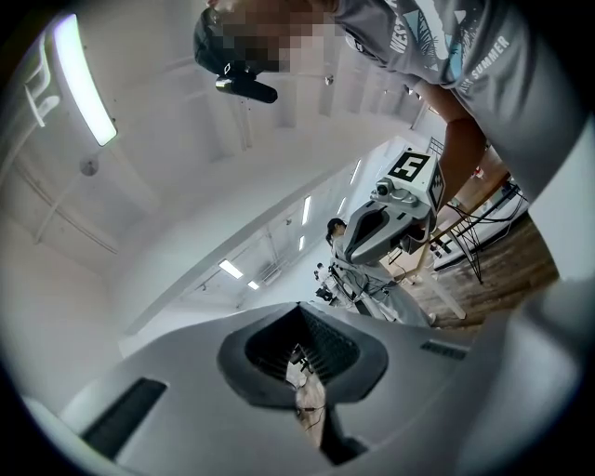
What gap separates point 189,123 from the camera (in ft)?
4.301

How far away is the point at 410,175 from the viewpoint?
167 millimetres

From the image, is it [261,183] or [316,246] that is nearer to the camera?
[261,183]

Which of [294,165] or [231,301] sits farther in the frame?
[231,301]

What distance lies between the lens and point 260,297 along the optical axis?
19.484ft

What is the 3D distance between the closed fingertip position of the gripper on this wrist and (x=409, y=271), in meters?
1.218

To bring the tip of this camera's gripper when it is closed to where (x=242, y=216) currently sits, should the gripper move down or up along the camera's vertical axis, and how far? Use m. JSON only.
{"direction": "up", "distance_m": 0.268}

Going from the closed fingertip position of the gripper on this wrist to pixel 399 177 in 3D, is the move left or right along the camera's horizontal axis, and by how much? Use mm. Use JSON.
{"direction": "right", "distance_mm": 149}

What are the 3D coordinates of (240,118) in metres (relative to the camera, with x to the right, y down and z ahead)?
(-0.919, -1.860, 1.758)

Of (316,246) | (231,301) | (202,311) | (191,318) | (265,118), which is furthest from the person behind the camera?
(316,246)

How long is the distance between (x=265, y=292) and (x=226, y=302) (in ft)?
5.803

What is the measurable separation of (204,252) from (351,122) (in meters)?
4.741

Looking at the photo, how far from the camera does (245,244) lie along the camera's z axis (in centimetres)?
378.4

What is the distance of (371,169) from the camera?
5.523 m

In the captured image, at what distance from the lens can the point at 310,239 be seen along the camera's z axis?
22.239 feet

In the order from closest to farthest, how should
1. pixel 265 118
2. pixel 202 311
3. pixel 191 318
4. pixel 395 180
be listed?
pixel 395 180, pixel 265 118, pixel 191 318, pixel 202 311

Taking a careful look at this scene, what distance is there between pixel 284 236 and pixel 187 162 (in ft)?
12.819

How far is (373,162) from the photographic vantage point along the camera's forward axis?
17.406 ft

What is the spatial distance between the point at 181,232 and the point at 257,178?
118.6cm

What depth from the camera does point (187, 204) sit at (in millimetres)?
1539

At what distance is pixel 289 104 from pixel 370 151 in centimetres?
200.1

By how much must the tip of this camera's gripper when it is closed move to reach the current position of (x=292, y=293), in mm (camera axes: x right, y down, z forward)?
(-259, 2462, 5696)

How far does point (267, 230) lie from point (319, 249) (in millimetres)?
3328

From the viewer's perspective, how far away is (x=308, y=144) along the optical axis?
2.335m

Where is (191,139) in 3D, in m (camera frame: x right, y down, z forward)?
(-1.516, -1.353, 1.471)

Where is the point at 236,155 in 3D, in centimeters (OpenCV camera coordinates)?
(-101.6, -131.7, 203.1)

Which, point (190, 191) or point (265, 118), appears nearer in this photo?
point (190, 191)
